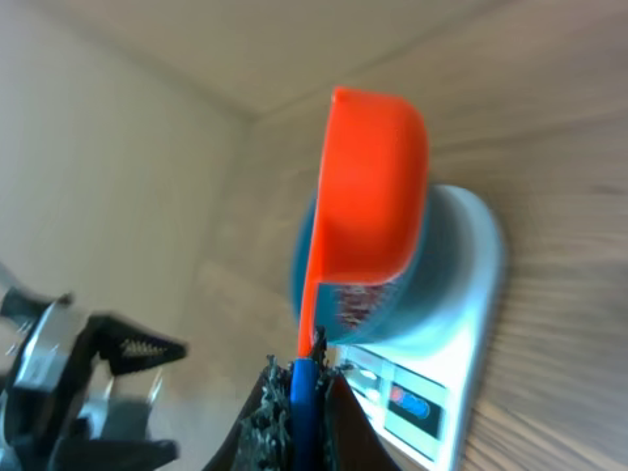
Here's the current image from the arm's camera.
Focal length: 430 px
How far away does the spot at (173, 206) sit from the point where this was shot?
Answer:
about 106.3 cm
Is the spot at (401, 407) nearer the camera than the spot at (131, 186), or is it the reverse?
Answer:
the spot at (401, 407)
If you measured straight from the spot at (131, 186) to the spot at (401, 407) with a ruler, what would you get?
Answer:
about 87.0 cm
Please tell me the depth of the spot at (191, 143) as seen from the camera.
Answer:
about 105.7 cm
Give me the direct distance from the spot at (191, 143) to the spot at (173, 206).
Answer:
about 16.3 cm
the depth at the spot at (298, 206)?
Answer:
about 68.6 cm
